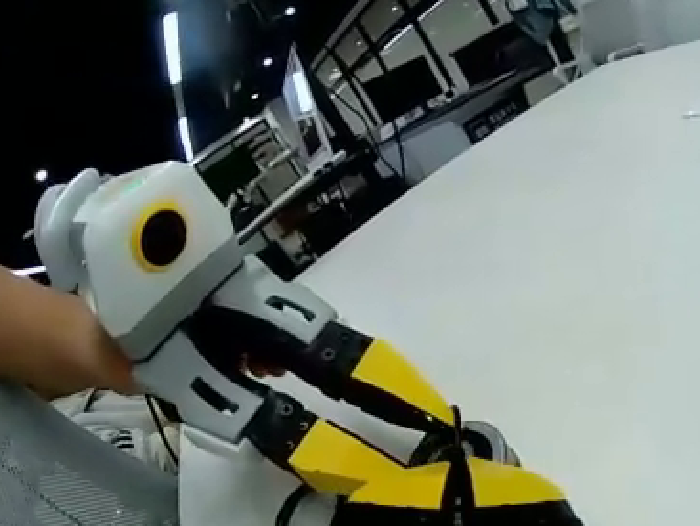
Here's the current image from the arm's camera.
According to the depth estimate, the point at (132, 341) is 153 mm from the camera.
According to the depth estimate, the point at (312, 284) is 551 mm from the camera.
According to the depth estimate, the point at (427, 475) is 91 mm from the camera.
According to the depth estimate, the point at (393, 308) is 328 mm from the camera.
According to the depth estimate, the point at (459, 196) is 489 mm from the camera.
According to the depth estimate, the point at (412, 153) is 2182 mm from the camera.
